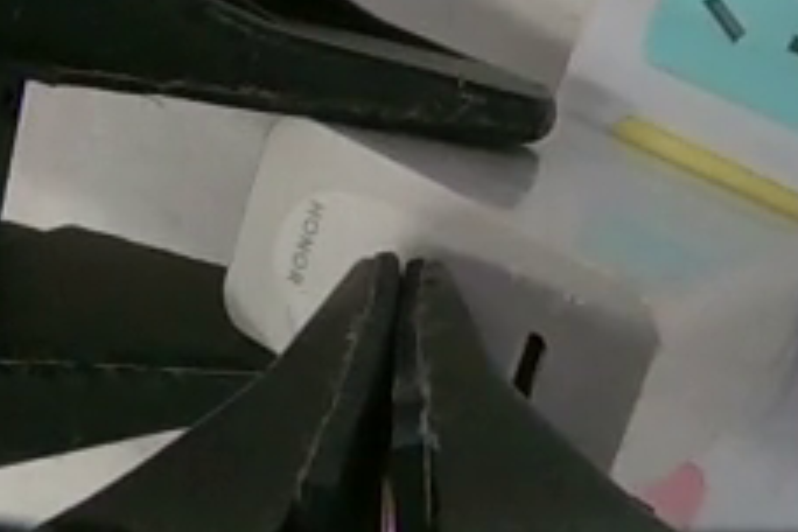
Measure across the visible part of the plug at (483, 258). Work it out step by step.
Actual size ≈ 7.5 cm
Opposite edges: (261, 171), (789, 378)
Size in pixels = √((789 − 261)² + (378 − 171)²) = 567 px
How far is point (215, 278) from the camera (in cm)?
19.8
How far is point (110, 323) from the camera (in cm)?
17.2
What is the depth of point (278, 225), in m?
0.164
